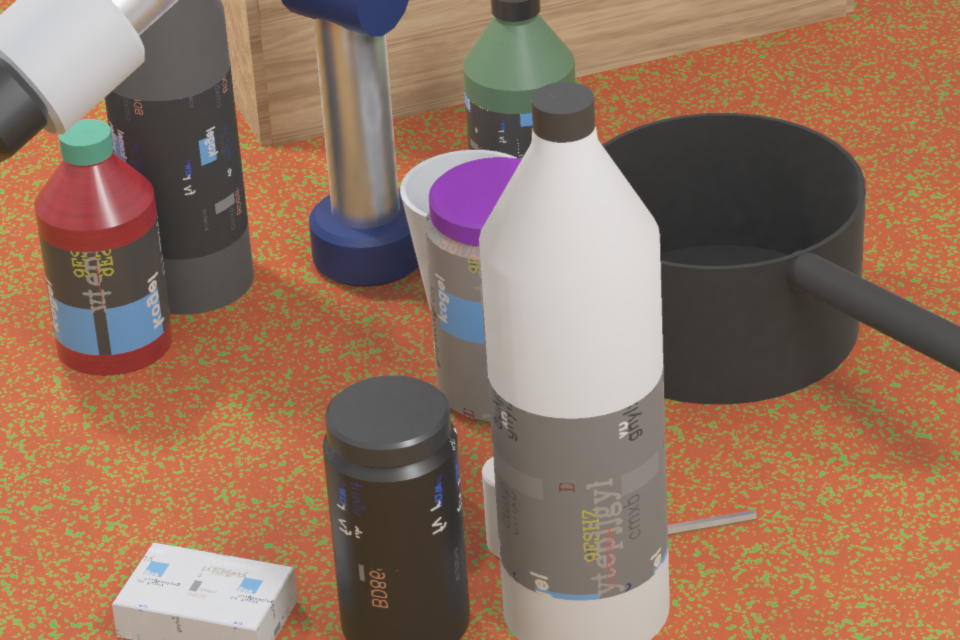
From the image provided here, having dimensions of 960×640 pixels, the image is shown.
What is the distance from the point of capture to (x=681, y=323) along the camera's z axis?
180.3 centimetres

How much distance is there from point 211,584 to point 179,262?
294mm

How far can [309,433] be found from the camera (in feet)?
6.005

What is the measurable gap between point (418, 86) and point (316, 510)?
1.413ft

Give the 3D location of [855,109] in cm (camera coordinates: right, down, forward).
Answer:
(24.6, -13.8, 209.5)

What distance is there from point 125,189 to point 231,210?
0.305ft

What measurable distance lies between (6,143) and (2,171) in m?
0.545

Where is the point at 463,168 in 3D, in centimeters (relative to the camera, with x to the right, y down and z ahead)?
(-0.9, -8.5, 180.0)

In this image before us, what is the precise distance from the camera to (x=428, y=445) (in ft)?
5.203

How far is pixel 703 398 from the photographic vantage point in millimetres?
1830

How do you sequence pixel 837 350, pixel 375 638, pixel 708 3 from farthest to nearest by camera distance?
pixel 708 3, pixel 837 350, pixel 375 638

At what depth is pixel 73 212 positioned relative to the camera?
6.015 ft

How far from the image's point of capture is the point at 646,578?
5.377 feet

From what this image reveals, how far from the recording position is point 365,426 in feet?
5.220

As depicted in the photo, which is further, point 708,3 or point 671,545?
point 708,3

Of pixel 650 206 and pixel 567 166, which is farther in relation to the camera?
pixel 650 206

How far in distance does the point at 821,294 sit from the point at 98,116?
59.8cm

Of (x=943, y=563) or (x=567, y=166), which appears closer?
(x=567, y=166)

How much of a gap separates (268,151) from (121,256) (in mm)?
265

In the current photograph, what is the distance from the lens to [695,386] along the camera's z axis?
71.91 inches

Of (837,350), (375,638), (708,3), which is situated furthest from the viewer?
(708,3)

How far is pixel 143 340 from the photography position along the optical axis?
1.884 meters

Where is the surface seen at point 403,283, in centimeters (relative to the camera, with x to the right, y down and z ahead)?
(-4.7, -2.2, 195.3)
